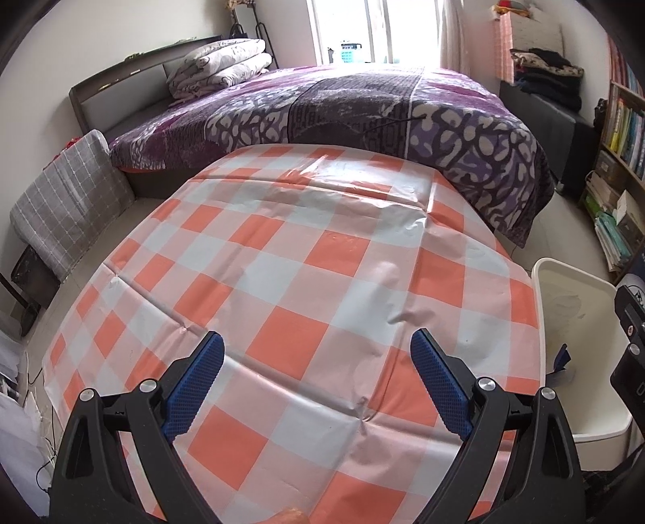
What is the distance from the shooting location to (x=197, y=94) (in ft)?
4.131

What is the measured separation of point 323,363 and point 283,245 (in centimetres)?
14.7

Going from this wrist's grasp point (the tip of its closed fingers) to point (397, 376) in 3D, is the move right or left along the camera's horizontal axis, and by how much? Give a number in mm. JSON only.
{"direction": "right", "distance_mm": 63}

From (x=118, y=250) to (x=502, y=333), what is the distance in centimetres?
55.2

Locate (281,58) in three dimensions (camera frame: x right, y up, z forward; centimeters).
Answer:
(-38.0, 220.4, 191.3)

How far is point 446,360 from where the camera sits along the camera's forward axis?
0.272 feet

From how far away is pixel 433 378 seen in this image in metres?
0.086

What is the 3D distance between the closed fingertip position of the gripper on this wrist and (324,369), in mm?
74

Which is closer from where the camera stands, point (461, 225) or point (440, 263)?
point (440, 263)

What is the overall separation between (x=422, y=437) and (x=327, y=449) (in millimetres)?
70

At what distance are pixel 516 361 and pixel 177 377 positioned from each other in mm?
243

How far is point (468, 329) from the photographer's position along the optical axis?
186 mm

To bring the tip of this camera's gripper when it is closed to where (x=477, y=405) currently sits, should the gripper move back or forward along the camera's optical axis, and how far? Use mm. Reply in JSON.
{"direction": "back", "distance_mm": 70}

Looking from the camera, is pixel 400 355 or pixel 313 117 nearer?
pixel 400 355

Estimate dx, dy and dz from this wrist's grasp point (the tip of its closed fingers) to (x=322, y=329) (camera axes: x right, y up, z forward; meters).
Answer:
(0.004, -0.020, 0.080)

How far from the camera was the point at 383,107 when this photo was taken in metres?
0.397

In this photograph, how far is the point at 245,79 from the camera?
1310 mm

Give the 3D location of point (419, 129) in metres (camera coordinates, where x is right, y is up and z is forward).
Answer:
(0.189, 0.256, 0.384)

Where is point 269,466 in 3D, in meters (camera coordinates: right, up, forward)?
(-0.036, -0.148, 0.138)

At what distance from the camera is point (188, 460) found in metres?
0.139

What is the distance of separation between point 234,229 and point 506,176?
0.457 m

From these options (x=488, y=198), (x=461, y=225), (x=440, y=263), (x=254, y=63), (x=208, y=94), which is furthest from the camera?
(x=254, y=63)

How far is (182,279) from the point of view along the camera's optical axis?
27.3 centimetres

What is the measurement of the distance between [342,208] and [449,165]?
0.252 meters

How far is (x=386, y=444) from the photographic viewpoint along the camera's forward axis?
140mm

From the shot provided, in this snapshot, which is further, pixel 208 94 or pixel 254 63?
pixel 254 63

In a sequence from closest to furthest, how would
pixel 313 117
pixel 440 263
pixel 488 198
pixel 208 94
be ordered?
pixel 440 263 < pixel 488 198 < pixel 313 117 < pixel 208 94
